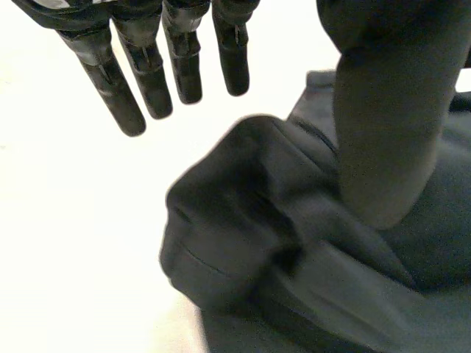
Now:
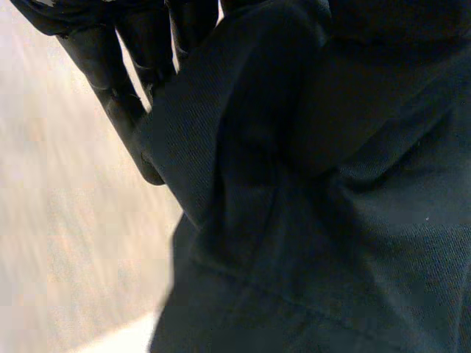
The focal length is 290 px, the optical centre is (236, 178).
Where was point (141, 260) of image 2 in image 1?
[18, 126]
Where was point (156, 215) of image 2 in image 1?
[30, 80]
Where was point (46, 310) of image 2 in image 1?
out of view
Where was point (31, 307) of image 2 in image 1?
out of view
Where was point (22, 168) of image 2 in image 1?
out of view
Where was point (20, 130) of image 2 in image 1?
out of view
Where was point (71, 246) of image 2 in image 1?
out of view
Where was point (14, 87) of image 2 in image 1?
out of view
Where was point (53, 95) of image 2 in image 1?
out of view
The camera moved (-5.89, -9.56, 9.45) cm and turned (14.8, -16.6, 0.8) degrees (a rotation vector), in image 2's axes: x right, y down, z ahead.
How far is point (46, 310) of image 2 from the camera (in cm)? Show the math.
Same point in image 1: out of view, so can't triangulate
Depth by eye ≈ 49.6 cm
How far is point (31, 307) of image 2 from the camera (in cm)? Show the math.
Same point in image 1: out of view, so can't triangulate
Depth by eye ≈ 48.8 cm
